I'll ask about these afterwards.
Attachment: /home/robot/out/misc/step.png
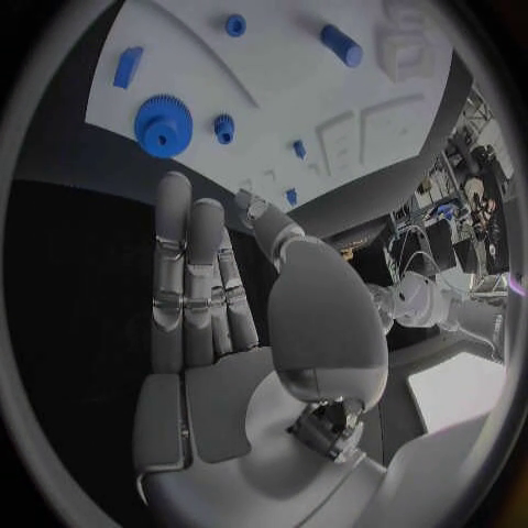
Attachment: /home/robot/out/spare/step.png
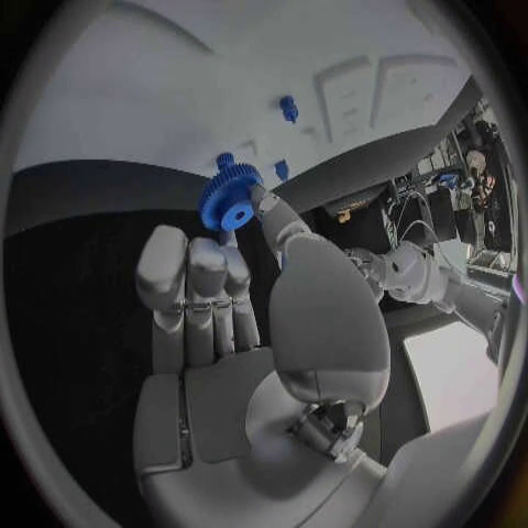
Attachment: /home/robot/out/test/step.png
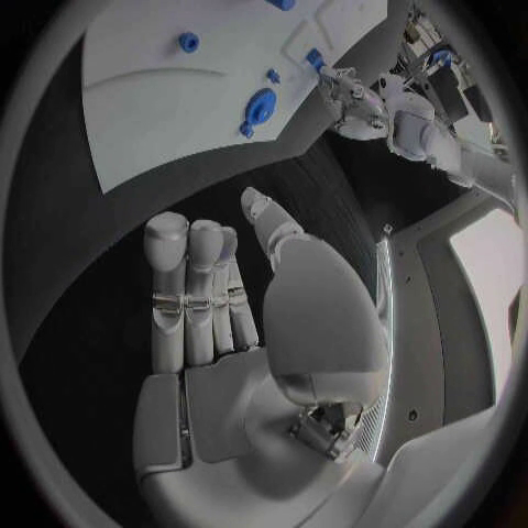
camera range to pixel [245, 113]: 19.3 centimeters
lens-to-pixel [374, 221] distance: 201.5 centimeters
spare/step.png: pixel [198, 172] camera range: 16.9 centimeters
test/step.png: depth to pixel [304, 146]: 58.8 centimeters
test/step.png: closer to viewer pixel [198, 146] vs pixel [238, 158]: pixel [198, 146]
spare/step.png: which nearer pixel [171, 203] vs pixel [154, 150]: pixel [154, 150]
